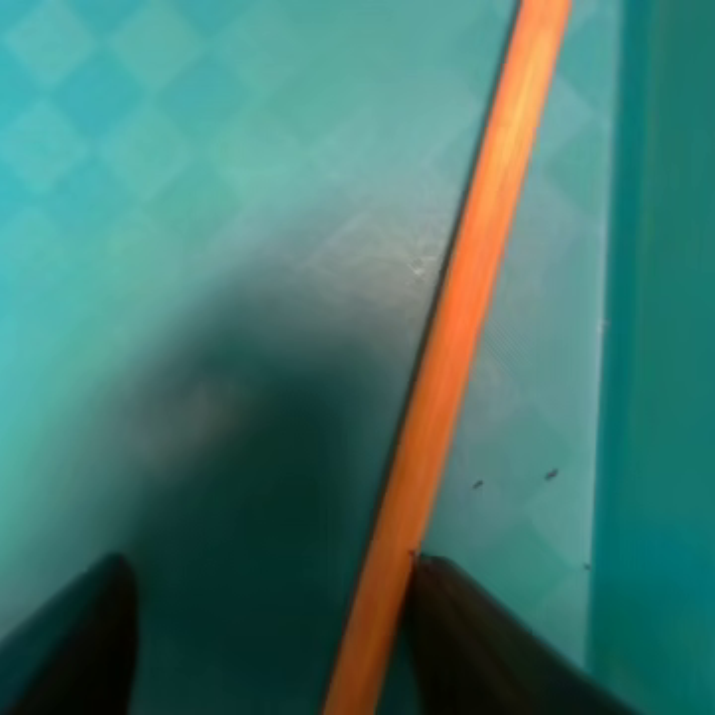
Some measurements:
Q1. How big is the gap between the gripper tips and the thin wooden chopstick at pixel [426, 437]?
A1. 3.2cm

